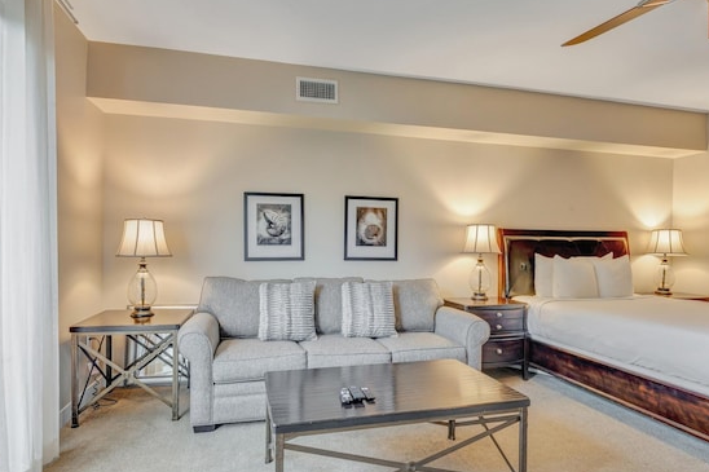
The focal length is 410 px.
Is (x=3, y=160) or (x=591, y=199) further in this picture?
(x=591, y=199)

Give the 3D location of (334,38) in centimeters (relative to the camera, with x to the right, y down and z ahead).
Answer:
(-15, -143, 302)

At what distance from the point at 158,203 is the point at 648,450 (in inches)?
156

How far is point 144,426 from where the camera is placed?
2671 millimetres

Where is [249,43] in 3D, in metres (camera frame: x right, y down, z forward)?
(-0.79, -1.43, 3.11)

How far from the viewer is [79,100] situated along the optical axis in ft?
9.74

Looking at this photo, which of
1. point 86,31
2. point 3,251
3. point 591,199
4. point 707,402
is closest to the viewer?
point 3,251

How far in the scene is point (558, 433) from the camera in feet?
8.66

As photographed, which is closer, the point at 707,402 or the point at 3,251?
the point at 3,251

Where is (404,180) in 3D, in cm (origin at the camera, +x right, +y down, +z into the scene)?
(49, -55, 410)

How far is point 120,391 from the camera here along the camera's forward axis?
3.32m

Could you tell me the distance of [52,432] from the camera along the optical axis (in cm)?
215

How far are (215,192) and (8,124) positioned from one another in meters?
1.78

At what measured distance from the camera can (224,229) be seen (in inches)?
144

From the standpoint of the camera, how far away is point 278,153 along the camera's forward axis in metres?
3.78

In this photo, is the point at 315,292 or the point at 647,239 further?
the point at 647,239

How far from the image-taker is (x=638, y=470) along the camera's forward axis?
2225 millimetres

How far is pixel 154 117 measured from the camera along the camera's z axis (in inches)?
139

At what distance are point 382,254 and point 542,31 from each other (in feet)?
7.21

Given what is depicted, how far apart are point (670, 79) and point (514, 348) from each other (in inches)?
108

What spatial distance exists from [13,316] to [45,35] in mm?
1460

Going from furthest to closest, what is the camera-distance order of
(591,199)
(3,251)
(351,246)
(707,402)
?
(591,199) → (351,246) → (707,402) → (3,251)

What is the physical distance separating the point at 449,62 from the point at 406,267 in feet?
6.15
